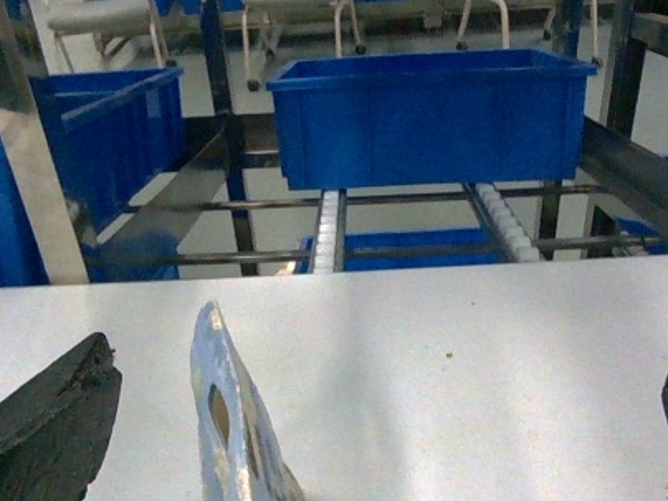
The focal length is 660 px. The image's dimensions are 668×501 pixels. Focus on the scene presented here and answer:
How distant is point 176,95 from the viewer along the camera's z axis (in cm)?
122.3

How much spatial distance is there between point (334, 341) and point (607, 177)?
0.662m

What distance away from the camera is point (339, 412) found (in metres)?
0.463

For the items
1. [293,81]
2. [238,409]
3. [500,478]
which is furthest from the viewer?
[293,81]

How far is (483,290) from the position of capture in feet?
1.839

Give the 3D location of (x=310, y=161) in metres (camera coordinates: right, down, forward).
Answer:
(-0.037, -0.137, 1.007)

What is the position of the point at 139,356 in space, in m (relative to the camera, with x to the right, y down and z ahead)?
(-0.152, 0.082, 0.524)

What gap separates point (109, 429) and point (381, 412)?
0.376 meters

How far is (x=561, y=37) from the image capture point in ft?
3.937

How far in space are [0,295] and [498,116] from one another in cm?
70.0

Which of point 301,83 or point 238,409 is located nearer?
point 238,409

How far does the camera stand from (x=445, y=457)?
424 mm

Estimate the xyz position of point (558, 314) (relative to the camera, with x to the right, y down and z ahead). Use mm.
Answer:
(176, 50, 527)

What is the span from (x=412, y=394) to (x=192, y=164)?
65.8cm

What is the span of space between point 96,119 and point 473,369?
607 mm

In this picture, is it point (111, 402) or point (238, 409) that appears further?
point (238, 409)

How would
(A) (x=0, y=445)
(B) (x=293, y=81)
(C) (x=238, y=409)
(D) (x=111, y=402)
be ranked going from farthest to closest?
(B) (x=293, y=81) → (C) (x=238, y=409) → (D) (x=111, y=402) → (A) (x=0, y=445)

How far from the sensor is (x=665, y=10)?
107.6 cm

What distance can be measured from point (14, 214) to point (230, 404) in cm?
47.4

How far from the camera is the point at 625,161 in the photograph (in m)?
0.965

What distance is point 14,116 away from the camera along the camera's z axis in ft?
1.703

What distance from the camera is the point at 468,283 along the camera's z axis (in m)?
0.569

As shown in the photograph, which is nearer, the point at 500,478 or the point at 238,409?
the point at 238,409
